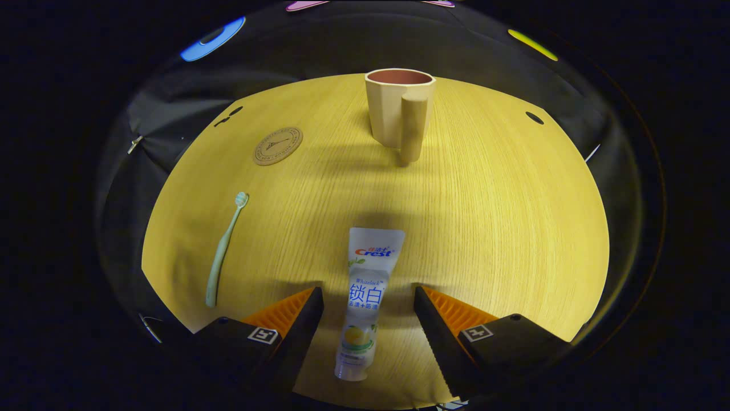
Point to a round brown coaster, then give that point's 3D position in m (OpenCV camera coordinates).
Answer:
(278, 146), at (-0.138, -0.114, 0.248)

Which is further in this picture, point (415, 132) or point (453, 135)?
point (453, 135)

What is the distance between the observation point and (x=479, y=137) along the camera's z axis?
0.22 meters

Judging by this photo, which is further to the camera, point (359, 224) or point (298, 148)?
point (298, 148)

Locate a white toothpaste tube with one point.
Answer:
[366, 297]

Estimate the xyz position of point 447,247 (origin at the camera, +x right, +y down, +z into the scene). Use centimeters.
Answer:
(7.8, 4.0, 15.8)

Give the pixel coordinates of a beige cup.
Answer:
[397, 111]

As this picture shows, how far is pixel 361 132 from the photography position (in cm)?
24.1

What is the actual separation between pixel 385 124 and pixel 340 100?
0.18 meters

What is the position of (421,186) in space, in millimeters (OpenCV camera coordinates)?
(60, -29, 190)

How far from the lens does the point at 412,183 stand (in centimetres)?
19.3

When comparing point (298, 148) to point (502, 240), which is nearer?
point (502, 240)

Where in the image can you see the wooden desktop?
(502, 217)

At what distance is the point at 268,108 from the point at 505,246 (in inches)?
21.18

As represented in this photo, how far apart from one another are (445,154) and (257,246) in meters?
0.26

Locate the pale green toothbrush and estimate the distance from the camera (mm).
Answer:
[217, 266], 161 mm

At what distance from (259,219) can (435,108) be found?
13.37 inches

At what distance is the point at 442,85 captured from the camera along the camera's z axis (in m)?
0.31

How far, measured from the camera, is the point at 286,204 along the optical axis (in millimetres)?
198

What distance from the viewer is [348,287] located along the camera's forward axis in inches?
5.94

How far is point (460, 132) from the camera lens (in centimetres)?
22.6

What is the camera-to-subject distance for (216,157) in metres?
0.28
